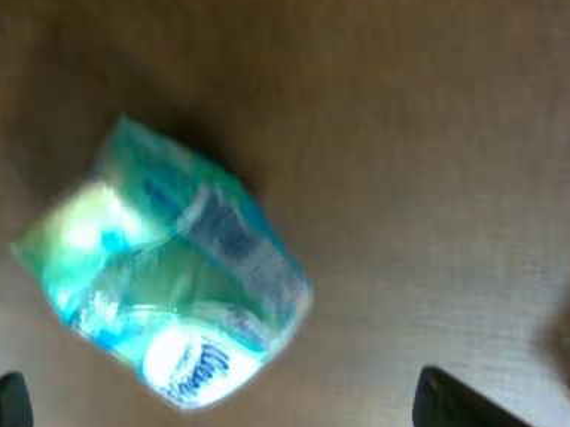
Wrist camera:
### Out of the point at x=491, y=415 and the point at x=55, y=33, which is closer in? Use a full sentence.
In the depth comparison of the point at x=491, y=415 and the point at x=55, y=33, the closer one is the point at x=491, y=415.

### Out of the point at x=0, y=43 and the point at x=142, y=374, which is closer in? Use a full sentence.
In the depth comparison of the point at x=0, y=43 and the point at x=142, y=374, the closer one is the point at x=142, y=374.

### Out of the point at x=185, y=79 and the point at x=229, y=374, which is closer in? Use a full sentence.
In the depth comparison of the point at x=185, y=79 and the point at x=229, y=374, the closer one is the point at x=229, y=374.

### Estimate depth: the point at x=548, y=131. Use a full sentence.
The camera is separated from the point at x=548, y=131 by 143 millimetres.

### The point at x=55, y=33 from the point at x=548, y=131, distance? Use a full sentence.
The straight-line distance between the point at x=55, y=33 and the point at x=548, y=131 is 142 millimetres.

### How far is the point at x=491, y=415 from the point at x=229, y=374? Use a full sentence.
A straight line from the point at x=491, y=415 to the point at x=229, y=374 would be 56 millimetres long.

